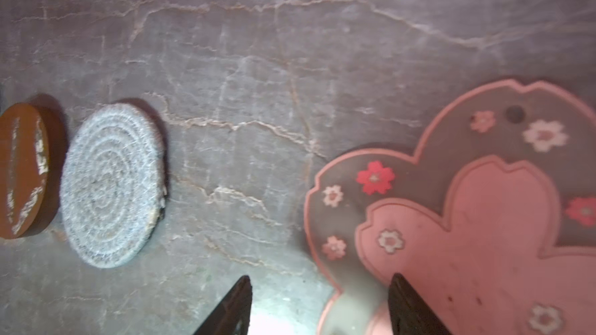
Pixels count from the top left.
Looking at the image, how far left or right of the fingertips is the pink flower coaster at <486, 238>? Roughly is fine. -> Right by 3 in.
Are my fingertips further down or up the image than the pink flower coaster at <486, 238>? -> Down.
